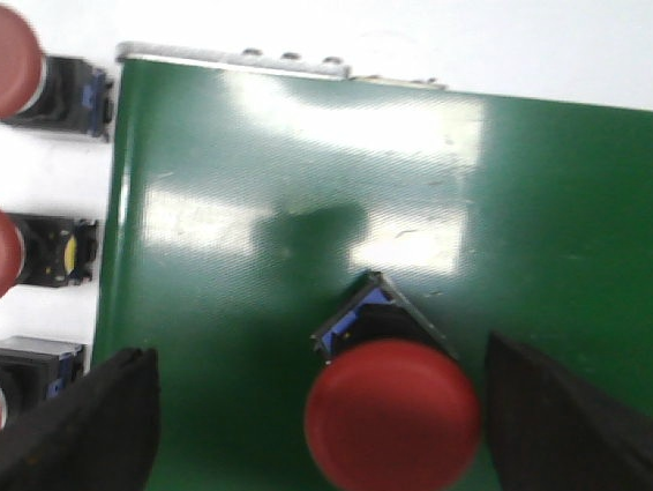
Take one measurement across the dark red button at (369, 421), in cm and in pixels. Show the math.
Real size ≈ 3.7 cm
Endpoints: (306, 421), (480, 421)
Size in the image = 480 − 306 = 174 px
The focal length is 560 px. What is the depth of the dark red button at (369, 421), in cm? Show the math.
Distance from the camera = focal length × real size / size in the image = 560 × 3.7 / 174 = 11.9 cm
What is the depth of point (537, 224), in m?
0.19
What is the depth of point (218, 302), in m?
0.20
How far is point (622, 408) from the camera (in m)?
0.08
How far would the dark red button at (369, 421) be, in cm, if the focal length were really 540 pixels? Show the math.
Distance from the camera = focal length × real size / size in the image = 540 × 3.7 / 174 = 11.5 cm
